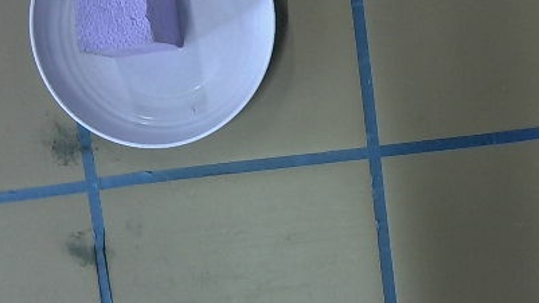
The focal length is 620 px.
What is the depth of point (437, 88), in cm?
50.7
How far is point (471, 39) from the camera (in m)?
0.504
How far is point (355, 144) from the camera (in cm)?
51.4
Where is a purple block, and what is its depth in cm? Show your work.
Position in the image: (125, 2)
Endpoints: (75, 16), (175, 2)
Size in pixels = sqrt((175 - 75)^2 + (16 - 2)^2) = 101 px
Physical size: about 7.5 cm
Distance from the camera = focal length * physical size / size in pixels = 620 * 7.5 / 101 = 46.0 cm
